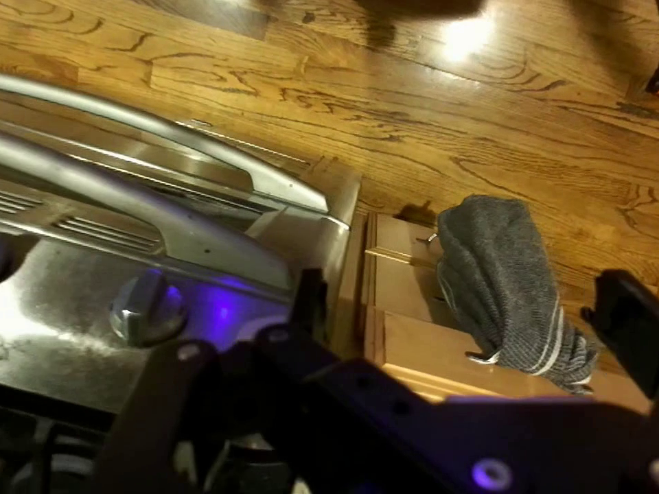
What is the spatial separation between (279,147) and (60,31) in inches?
21.98

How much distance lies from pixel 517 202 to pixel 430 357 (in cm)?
40.1

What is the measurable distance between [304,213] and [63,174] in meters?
0.310

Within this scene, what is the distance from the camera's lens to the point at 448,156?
120.6 cm

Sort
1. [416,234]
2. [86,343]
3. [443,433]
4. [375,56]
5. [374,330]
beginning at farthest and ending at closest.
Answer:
[375,56] → [416,234] → [374,330] → [86,343] → [443,433]

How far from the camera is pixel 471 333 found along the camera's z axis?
533 mm

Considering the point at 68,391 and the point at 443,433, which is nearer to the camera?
the point at 443,433

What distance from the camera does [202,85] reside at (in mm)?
1214

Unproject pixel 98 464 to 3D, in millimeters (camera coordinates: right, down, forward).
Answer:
(-36, 34, 82)

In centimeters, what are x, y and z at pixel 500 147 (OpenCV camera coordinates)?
(41.2, -24.1, 118.8)

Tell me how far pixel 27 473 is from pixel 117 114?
46.8 cm

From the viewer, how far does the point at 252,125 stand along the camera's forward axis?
1229 mm

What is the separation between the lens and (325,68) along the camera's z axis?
3.861 feet

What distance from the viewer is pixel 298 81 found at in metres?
1.190

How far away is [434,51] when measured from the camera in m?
1.145

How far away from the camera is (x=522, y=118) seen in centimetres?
116.5

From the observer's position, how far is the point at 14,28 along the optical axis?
122.0 cm

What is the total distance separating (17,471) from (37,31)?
3.801 ft

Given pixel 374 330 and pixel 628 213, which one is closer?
pixel 374 330

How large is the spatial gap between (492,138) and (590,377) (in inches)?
32.69

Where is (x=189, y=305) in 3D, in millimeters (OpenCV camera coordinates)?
(-100, 42, 371)

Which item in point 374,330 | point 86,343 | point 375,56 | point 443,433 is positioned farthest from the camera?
point 375,56

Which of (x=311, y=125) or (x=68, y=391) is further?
(x=311, y=125)
